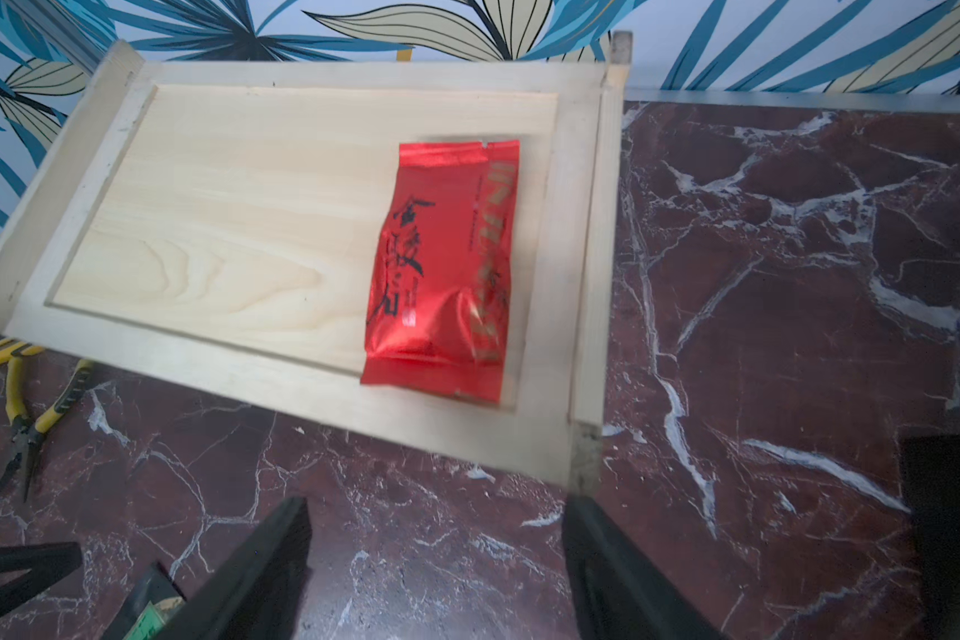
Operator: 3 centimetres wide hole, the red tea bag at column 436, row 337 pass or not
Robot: no
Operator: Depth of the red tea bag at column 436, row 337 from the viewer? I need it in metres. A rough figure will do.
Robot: 0.14 metres
